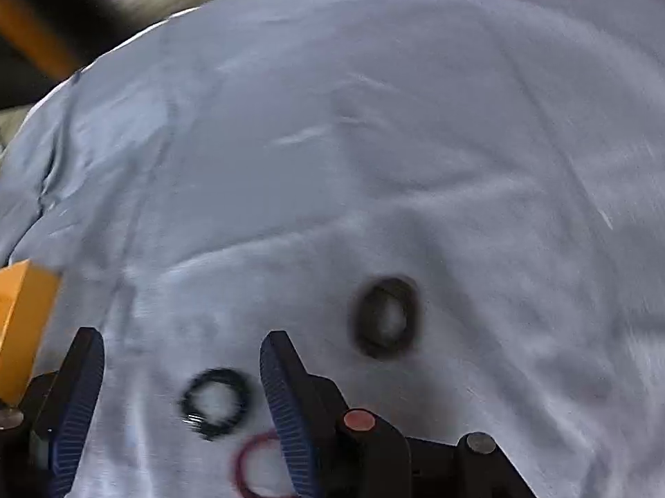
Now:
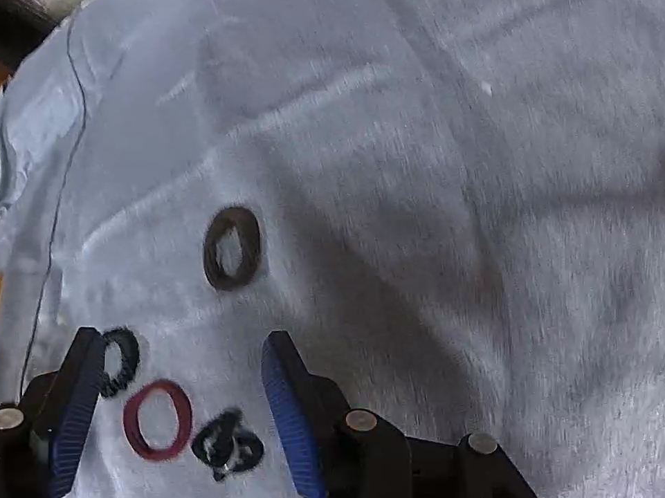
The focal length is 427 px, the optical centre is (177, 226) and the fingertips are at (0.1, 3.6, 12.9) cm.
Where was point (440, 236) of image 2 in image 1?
[570, 341]
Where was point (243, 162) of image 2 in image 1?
[391, 233]
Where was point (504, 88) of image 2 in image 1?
[619, 223]
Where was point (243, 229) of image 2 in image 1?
[403, 303]
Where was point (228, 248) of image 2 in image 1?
[384, 318]
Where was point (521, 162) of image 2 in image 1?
[627, 291]
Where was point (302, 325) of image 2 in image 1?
[441, 399]
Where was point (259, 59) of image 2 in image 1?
[402, 132]
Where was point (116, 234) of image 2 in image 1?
[223, 268]
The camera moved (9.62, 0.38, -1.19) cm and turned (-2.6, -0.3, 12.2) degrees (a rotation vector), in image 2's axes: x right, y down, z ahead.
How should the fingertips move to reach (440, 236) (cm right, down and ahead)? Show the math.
Same point in image 1: (570, 341)
Lens distortion: too large to triangulate
Depth by eye ≈ 15.6 cm
Right of the camera ≈ 11.1 cm
Down from the camera ≈ 0.4 cm
From the fingertips = (right, down, depth) - fingertips = (11.1, 0.4, 15.6) - (0.1, 3.6, 12.9) = (11.0, -3.2, 2.7) cm
If I closed now, would that point be between the fingertips? no
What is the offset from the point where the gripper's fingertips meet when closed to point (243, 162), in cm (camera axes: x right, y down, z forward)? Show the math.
Same point in image 1: (391, 233)
Lens distortion: too large to triangulate
Depth by eye ≈ 26.7 cm
Right of the camera = (x - centre x) × depth / focal length = (243 - 177) × 26.7 / 427 = 4.1 cm
Down from the camera = (y - centre y) × depth / focal length = (162 - 226) × 26.7 / 427 = -4.0 cm
From the fingertips = (right, down, depth) - fingertips = (4.1, -4.0, 26.7) - (0.1, 3.6, 12.9) = (4.0, -7.6, 13.8) cm
If I closed now, would that point be between the fingertips? no
